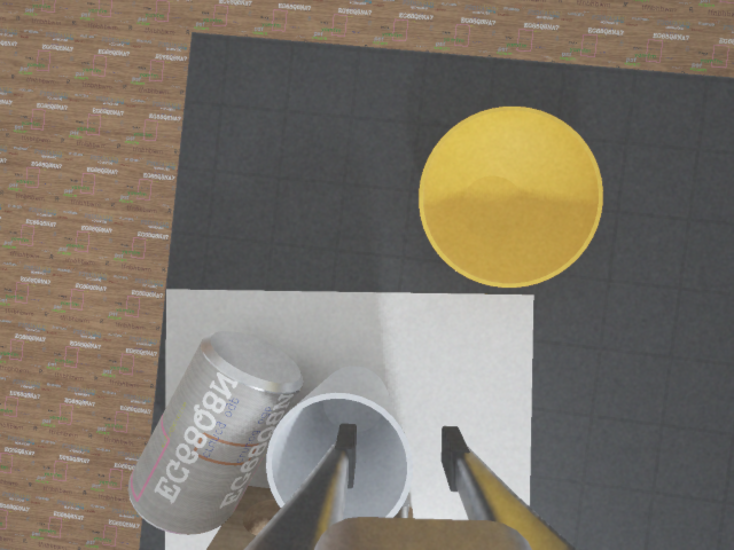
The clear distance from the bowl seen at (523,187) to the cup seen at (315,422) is 3.6 in.
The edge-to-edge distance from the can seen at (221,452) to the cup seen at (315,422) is 0.3 in.
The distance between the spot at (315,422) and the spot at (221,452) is 2.6 in.
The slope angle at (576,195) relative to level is 55°.
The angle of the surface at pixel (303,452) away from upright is 7°.
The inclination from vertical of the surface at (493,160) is 56°.
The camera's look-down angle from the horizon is 87°.
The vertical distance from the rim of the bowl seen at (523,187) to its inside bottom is 1.5 in.
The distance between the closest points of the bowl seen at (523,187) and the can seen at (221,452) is 5.0 in.
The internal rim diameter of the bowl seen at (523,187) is 4.4 in.
